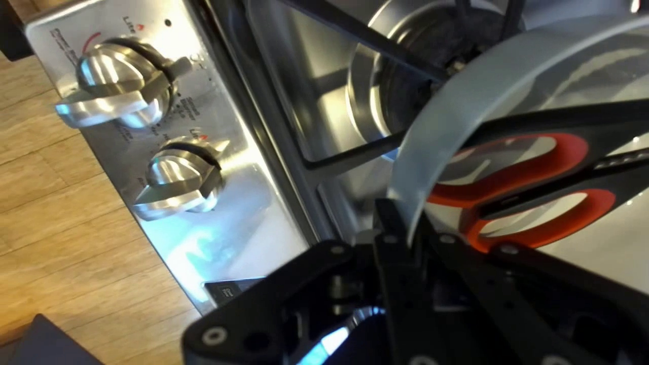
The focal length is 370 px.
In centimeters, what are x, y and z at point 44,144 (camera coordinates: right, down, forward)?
(-86.7, -12.2, 114.1)

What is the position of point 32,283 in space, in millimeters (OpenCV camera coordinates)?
(-1111, 375, 1405)

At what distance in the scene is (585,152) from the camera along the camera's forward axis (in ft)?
0.504

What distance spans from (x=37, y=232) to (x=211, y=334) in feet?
5.144

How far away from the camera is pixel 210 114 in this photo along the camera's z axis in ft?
0.749

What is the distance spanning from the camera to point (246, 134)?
23.6 cm

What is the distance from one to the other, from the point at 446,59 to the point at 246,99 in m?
0.142

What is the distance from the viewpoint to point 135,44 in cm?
20.7

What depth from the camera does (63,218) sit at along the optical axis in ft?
4.223

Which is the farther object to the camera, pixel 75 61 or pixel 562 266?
pixel 75 61

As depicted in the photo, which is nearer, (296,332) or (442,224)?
(296,332)

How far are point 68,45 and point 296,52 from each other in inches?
5.48

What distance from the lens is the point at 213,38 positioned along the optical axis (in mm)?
205

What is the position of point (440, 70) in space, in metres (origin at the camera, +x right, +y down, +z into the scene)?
(0.071, -0.071, 0.232)

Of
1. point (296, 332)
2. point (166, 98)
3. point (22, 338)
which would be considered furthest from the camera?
point (22, 338)

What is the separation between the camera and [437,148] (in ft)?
0.435

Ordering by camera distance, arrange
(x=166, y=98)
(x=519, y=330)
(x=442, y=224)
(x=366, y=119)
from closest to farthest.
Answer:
1. (x=519, y=330)
2. (x=442, y=224)
3. (x=166, y=98)
4. (x=366, y=119)

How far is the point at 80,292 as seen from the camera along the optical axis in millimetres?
1472

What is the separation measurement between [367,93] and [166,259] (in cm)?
22.3

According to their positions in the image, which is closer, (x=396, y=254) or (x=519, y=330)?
(x=519, y=330)

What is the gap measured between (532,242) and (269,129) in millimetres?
164

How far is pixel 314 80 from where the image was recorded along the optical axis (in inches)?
11.25

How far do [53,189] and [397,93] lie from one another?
135.0cm
